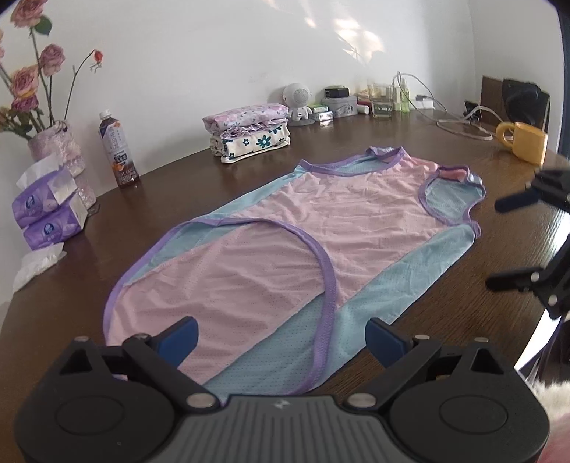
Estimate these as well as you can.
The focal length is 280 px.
Compare the depth of the garment seen at column 319, row 225 and the brown counter seen at column 411, row 313; which is closer to the camera?

brown counter

From the camera, how far is the small white figurine seen at column 299, row 104? In centimetres, please. Leave out the unit.

76.2

What's the depth of the drink bottle seen at column 119, row 152 in this frame? In centimetres, please. Leave out the unit.

57.3

Point column 80, row 286 is how far from the camera? In centimetres, please. Leave out the unit.

30.4

Point column 196, row 395 or point column 269, row 205, farther from camera?

point column 269, row 205

